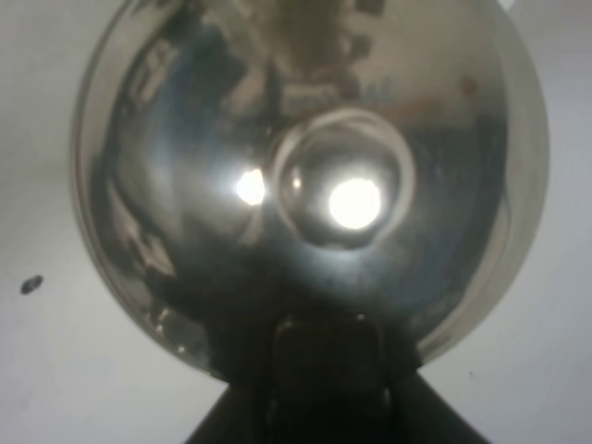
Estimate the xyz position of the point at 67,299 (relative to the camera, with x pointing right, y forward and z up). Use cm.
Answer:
(-10.4, 25.7, -3.4)

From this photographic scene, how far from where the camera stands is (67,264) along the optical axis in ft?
0.792

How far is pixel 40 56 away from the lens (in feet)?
0.563

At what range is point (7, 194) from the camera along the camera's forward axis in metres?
0.198

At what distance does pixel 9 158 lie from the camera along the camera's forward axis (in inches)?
7.44

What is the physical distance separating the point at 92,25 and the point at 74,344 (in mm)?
170

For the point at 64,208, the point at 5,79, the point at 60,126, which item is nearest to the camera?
the point at 5,79

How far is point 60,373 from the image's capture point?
293mm

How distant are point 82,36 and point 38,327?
0.143 meters

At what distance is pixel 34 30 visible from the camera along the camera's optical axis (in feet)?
0.543

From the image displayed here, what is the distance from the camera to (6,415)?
0.952ft

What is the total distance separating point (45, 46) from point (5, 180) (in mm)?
51

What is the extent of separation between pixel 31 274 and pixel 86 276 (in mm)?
26

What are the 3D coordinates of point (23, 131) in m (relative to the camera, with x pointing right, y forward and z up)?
(-0.090, 0.185, 0.030)

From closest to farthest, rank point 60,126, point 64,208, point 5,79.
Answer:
point 5,79
point 60,126
point 64,208

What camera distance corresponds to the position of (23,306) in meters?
0.242

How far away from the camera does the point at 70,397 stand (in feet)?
1.034

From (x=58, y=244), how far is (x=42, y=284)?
23 millimetres

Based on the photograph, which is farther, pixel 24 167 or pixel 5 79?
pixel 24 167

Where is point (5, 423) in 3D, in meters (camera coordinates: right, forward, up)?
(-0.152, 0.294, -0.103)

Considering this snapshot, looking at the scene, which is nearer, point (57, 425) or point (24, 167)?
point (24, 167)

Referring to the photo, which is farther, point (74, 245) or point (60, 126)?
point (74, 245)
